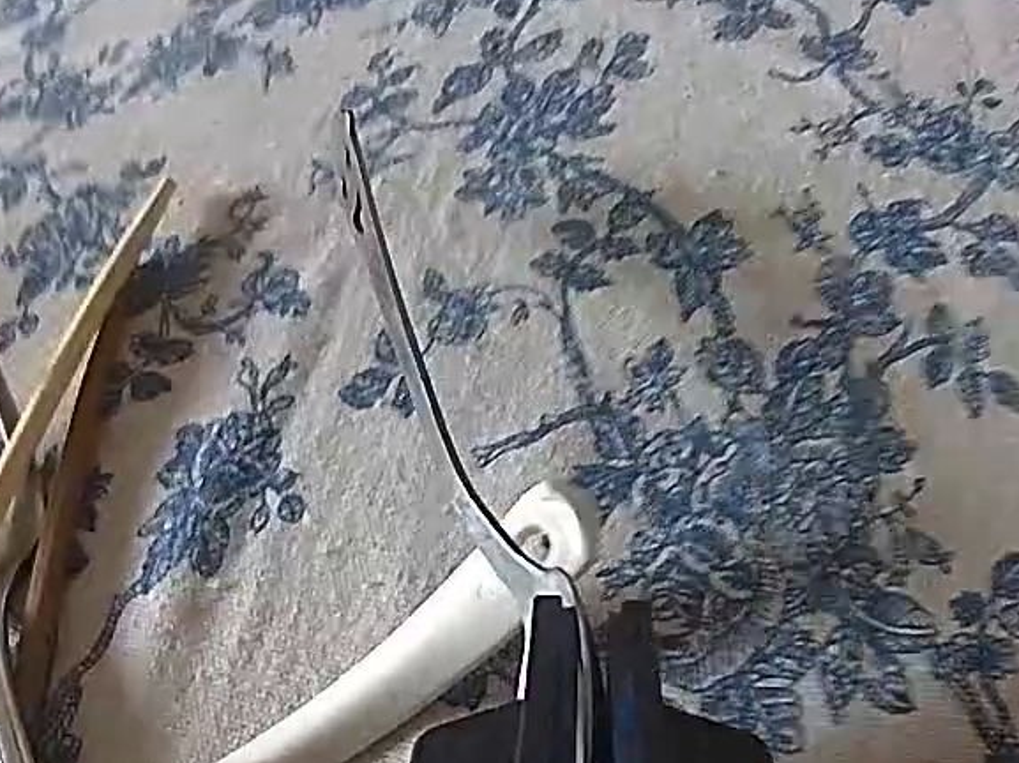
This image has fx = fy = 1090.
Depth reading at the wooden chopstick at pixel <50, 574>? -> Approximately 171mm
